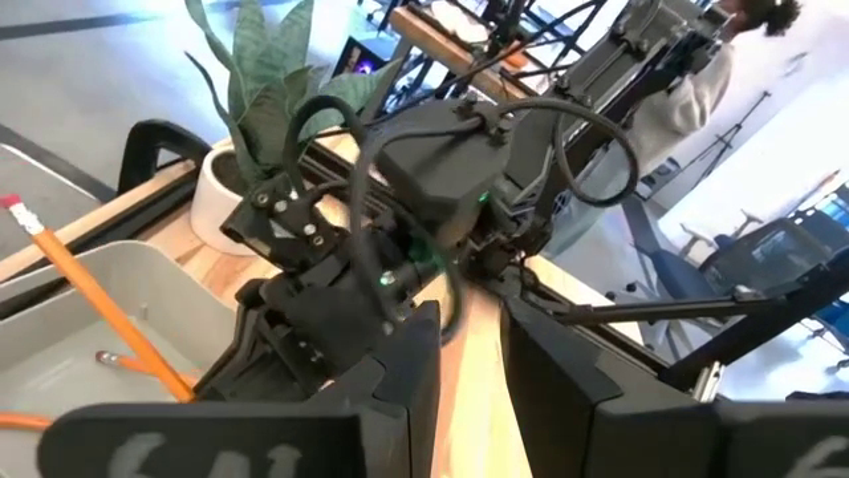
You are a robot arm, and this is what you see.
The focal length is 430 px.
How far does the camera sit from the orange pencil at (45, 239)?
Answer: 0.191m, roughly.
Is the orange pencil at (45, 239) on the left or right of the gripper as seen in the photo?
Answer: It's left for the orange pencil at (45, 239).
